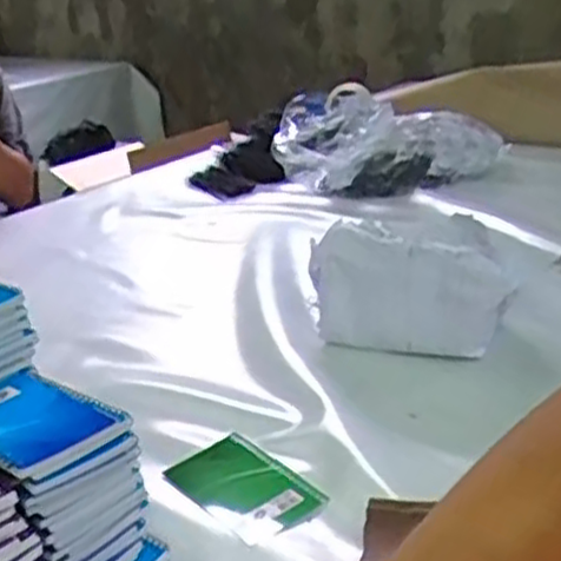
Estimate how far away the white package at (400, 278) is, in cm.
84.6
